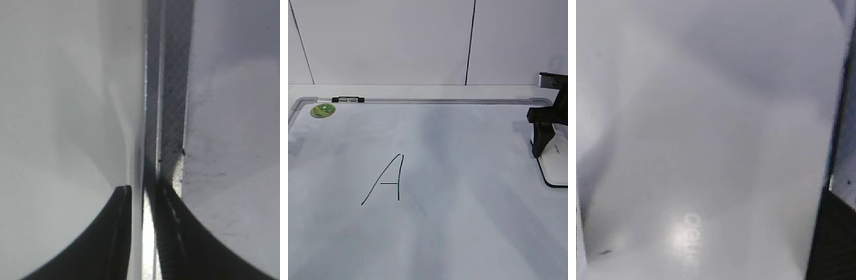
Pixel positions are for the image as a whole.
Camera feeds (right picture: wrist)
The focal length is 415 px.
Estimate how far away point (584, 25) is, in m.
0.09
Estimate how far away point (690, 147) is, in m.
0.10
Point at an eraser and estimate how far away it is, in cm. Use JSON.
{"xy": [704, 132], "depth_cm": 9.8}
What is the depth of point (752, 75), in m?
0.09
